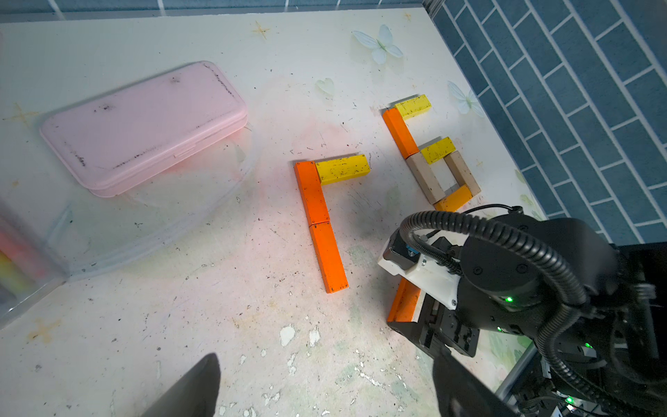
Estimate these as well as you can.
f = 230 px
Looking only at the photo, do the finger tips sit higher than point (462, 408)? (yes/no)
Yes

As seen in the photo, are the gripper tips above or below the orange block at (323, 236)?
Below

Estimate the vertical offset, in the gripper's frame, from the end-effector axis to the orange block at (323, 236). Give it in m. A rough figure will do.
Down 0.07 metres

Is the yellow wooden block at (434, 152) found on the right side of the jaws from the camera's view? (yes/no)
Yes

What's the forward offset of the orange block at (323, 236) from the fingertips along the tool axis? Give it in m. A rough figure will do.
0.22 metres

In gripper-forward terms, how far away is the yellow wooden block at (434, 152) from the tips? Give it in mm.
388 millimetres

